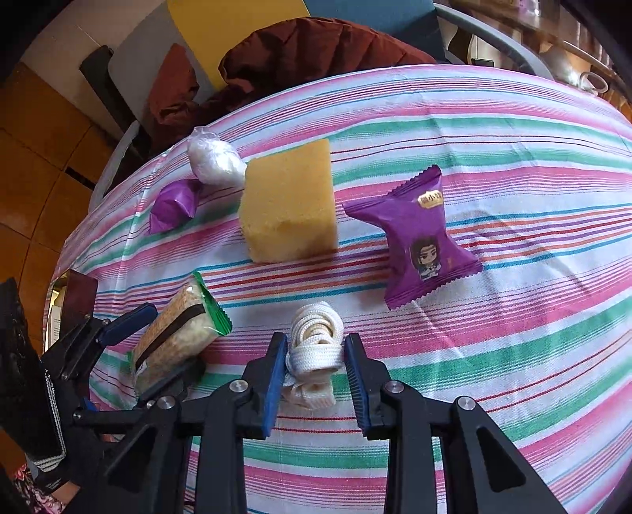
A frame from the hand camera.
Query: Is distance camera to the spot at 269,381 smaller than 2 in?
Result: no
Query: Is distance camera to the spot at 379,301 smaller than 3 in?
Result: no
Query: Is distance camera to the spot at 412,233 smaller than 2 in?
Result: no
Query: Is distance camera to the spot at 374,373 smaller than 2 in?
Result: no
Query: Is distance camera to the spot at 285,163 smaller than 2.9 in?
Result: no
